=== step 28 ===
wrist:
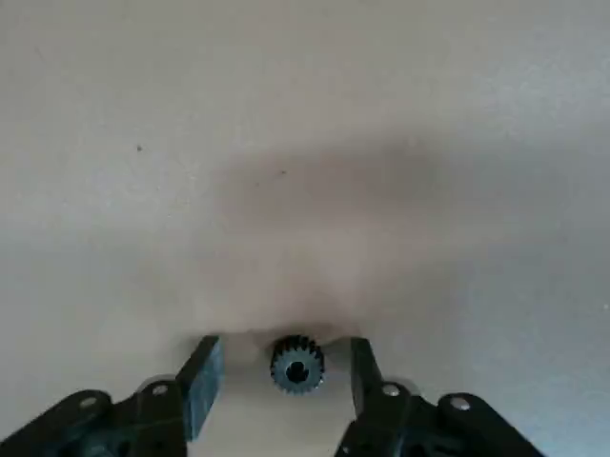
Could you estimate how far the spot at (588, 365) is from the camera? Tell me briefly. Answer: Measured from the camera, the spot at (588, 365) is 15.6 cm away.
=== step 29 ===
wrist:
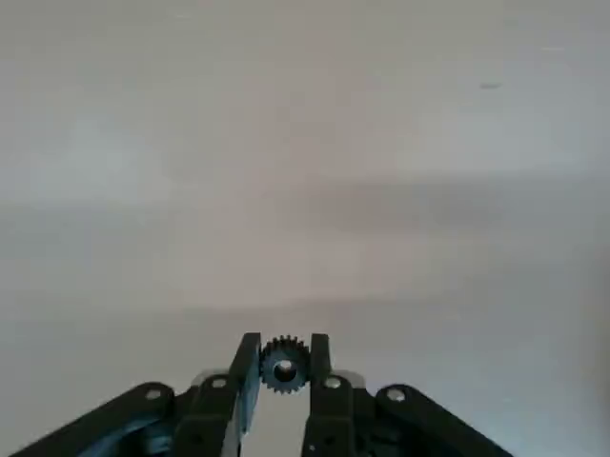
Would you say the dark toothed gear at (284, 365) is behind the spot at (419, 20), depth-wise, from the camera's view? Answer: nope
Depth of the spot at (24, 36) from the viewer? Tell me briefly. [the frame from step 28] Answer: The camera is separated from the spot at (24, 36) by 13.7 cm.
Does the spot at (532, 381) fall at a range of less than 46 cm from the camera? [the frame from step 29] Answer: yep
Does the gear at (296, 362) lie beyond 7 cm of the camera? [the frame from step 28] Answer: yep
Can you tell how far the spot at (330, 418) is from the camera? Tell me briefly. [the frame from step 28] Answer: Relative to the camera, the spot at (330, 418) sits at a depth of 16.0 cm.
